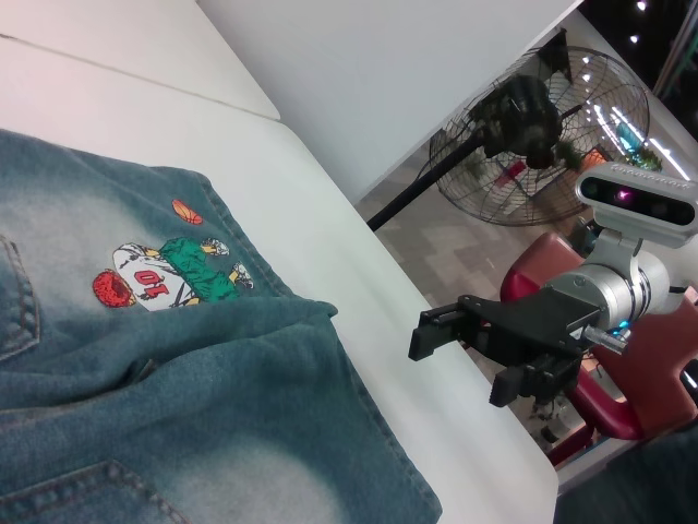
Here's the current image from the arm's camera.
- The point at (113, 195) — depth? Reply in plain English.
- I'd estimate 17 inches.
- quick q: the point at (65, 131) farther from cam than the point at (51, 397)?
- yes
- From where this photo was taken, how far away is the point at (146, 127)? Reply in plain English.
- Approximately 22 inches.
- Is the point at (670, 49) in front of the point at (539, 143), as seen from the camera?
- no
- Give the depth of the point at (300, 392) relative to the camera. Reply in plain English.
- That's 18 inches.
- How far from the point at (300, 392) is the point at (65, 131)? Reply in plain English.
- The distance is about 10 inches.
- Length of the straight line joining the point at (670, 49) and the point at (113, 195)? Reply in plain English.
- It's about 213 inches.
